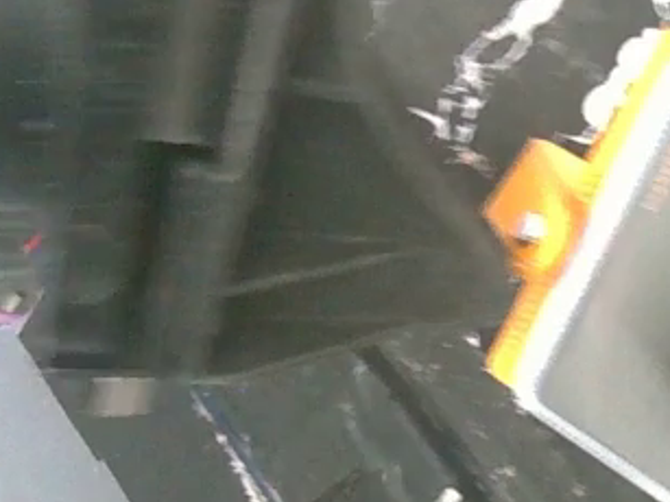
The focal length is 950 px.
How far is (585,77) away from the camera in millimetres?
247

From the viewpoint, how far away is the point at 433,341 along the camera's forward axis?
28.4 cm

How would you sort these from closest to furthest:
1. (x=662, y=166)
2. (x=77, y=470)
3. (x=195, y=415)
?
(x=662, y=166), (x=195, y=415), (x=77, y=470)

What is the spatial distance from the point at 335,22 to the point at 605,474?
151mm

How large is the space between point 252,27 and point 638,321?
121mm

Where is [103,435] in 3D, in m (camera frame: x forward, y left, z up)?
(0.379, 0.085, -0.071)

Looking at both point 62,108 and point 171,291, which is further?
point 171,291

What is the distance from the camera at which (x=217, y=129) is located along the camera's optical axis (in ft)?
0.496

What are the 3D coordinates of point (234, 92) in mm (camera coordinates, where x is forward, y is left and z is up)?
(149, 13, 23)

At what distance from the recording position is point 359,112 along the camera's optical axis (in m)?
0.166

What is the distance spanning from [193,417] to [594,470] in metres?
0.155

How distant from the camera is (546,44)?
255 millimetres

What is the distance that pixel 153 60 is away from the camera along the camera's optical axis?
0.461ft

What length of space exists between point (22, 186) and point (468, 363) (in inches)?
6.04

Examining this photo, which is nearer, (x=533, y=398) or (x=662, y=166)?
(x=662, y=166)

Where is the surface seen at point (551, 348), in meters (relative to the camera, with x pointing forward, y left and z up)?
(0.232, -0.054, -0.024)

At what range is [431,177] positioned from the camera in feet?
0.603

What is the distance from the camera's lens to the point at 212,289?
0.170 m

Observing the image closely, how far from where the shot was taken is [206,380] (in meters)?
0.184

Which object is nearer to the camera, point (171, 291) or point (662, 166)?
point (171, 291)

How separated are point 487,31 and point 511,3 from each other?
1.0cm

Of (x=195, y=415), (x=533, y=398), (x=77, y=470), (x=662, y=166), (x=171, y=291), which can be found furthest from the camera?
(x=77, y=470)

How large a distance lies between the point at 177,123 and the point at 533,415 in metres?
0.150
